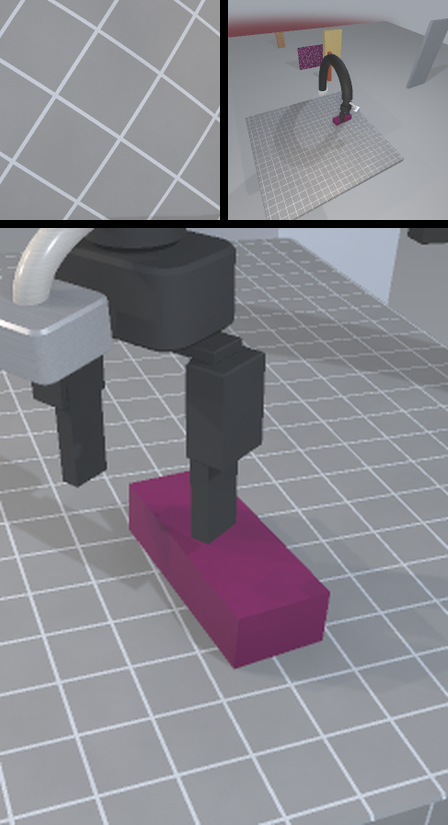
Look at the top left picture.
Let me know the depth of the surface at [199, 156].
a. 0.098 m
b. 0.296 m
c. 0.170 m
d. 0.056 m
c.
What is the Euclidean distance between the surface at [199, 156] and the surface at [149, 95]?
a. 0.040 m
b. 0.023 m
a.
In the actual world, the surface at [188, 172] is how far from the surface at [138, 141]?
0.031 m
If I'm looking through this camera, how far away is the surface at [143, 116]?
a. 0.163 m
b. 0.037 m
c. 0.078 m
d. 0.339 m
a.
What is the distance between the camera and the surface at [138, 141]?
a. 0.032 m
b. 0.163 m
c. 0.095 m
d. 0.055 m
b.
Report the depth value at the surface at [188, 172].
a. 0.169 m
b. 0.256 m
a.
